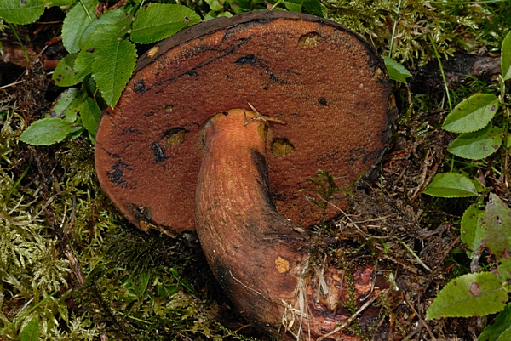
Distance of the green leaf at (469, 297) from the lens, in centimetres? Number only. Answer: 25.6
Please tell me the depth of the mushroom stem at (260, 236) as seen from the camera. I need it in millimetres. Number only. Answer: 276
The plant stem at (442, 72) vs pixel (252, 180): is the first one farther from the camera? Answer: Yes
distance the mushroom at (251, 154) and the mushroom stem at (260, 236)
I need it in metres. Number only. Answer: 0.044
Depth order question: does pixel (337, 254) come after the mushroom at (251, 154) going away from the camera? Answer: No
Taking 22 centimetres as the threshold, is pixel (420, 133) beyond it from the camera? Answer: Yes
